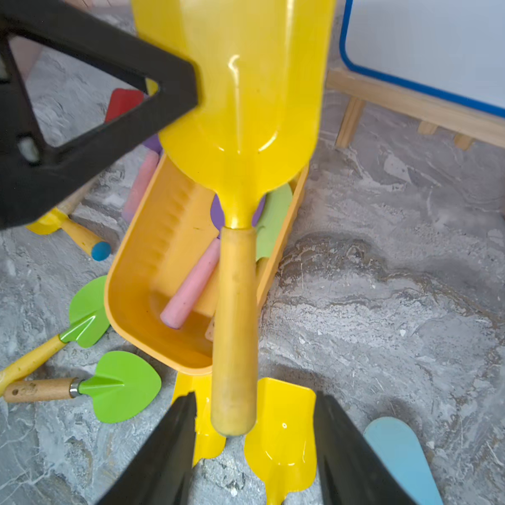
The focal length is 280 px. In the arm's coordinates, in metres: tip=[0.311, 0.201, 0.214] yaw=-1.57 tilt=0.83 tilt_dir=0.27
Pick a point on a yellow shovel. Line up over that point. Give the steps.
Yellow shovel: at (241, 144)
Where the gripper would land: (315, 371)
Error right in the image ≈ -0.008 m
Error up in the image ≈ 0.098 m
Image right, in the arm's axes = (cos(yaw), sin(yaw)) = (cos(-1.57), sin(-1.57)) = (0.001, -1.000)
Image up, in the arm's axes = (-sin(yaw), cos(yaw)) = (1.000, 0.001)
Move = error right · image right + error up · image up = -0.008 · (0.001, -1.000) + 0.098 · (1.000, 0.001) = (0.098, 0.008) m
New position = tip + move = (0.311, 0.201) + (0.098, 0.008) = (0.409, 0.209) m
Distance to move = √(0.098² + 0.008²) = 0.098 m
Lined up to begin with (within 0.02 m)? 0.098 ≥ 0.02, so no
